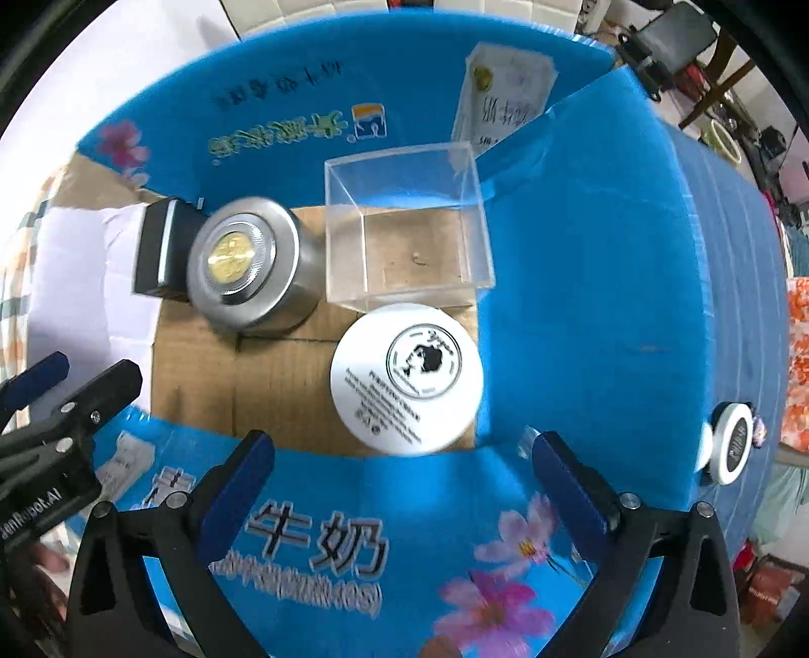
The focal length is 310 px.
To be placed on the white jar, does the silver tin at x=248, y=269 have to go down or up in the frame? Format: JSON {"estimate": "down"}
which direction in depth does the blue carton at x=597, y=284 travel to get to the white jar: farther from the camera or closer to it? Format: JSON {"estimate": "farther"}
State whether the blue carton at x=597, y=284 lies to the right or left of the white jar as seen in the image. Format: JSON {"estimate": "right"}
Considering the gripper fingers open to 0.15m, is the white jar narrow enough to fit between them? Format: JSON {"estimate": true}
